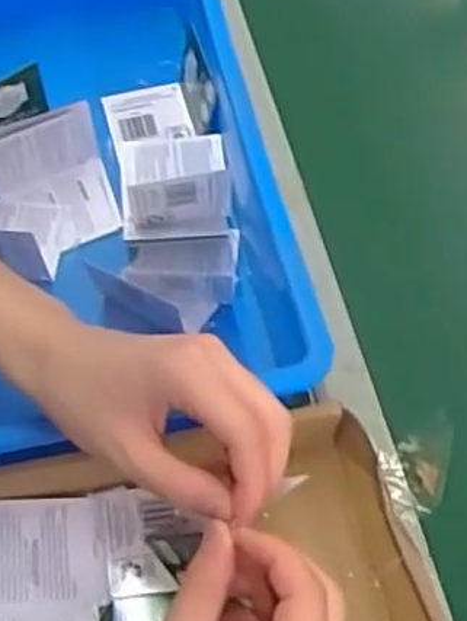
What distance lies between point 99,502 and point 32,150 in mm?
248

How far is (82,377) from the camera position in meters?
0.378

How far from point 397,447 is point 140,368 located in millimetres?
237

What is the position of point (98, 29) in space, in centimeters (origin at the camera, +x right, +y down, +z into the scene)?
(-12.0, -24.9, 72.9)

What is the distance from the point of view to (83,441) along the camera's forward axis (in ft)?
1.237

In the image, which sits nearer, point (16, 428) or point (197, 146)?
point (16, 428)

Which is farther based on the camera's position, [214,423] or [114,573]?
[114,573]

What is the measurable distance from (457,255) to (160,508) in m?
1.049

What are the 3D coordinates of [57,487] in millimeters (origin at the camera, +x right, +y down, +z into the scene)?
(-107, 108, 494)

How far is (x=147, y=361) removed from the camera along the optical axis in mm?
364

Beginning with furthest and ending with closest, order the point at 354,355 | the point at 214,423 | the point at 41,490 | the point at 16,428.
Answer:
the point at 354,355 > the point at 41,490 > the point at 16,428 > the point at 214,423

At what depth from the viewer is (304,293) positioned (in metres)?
0.473

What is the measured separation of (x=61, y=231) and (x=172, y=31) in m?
0.253

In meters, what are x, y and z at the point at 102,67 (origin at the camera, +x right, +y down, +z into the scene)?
(-0.121, -0.224, 0.759)

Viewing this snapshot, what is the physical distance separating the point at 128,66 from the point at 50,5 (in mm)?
93

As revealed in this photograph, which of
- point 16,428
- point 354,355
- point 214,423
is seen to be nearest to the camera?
point 214,423

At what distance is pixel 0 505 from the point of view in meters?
0.479

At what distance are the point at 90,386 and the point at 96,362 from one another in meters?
0.011

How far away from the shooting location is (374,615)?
47.4 cm

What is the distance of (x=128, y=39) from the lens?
74.1 cm

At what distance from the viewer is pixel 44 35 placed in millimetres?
721

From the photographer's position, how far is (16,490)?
484 millimetres

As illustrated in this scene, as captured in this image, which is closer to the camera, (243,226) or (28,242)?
(28,242)
